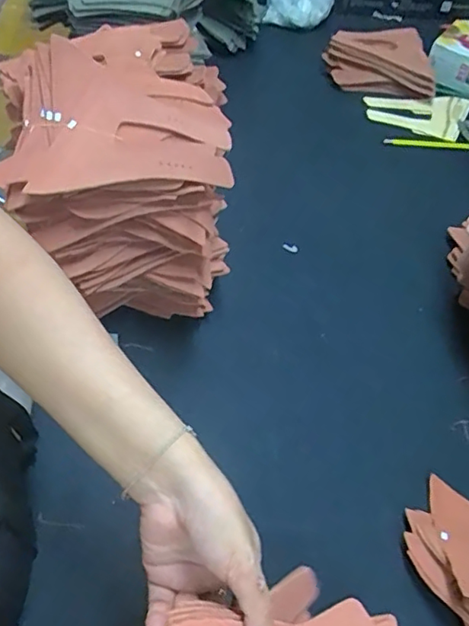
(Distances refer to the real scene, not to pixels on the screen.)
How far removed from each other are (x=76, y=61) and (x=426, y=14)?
2.961 ft

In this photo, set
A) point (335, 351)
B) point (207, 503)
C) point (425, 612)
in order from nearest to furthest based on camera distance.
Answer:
point (207, 503)
point (425, 612)
point (335, 351)

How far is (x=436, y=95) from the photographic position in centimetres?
98.1

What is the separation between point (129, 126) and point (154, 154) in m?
0.038

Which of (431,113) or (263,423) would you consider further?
(431,113)

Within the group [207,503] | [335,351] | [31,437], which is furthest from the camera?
[335,351]

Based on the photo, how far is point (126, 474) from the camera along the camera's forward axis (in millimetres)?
346

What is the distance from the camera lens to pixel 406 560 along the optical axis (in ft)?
1.676

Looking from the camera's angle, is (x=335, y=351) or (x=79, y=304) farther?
(x=335, y=351)

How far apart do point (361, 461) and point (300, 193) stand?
0.567 meters

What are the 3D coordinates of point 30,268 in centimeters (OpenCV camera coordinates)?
(-12.9, -2.8, 35.0)

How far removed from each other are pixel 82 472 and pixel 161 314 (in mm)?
208

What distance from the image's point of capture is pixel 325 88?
1044mm

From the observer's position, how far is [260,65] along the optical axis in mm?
1093

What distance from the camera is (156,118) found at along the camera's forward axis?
546 mm

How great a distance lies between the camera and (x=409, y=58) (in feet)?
3.214

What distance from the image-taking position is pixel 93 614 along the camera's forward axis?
18.86 inches

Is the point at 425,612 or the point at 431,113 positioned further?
the point at 431,113

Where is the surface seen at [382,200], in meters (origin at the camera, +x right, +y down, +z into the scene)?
(0.244, -0.185, 0.925)

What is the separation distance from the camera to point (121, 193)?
0.544 meters

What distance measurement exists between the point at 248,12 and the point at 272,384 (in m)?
0.750

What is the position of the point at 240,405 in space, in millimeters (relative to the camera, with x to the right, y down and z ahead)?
(6, 101, 600)

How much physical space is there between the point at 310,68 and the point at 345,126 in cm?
14.8
